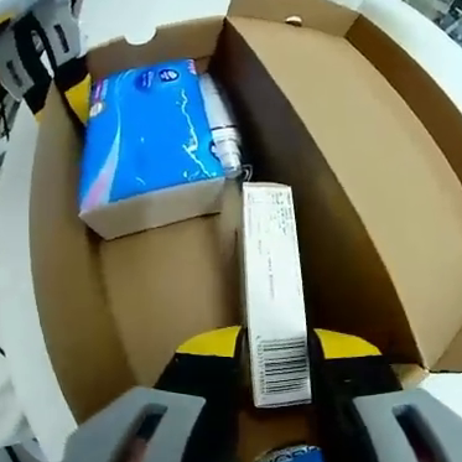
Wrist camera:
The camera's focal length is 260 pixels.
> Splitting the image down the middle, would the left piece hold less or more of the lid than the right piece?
less
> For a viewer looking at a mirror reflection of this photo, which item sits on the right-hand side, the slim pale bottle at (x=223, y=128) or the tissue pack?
the tissue pack
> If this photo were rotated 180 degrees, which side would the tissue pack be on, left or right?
right
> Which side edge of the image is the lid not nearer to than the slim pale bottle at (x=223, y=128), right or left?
left
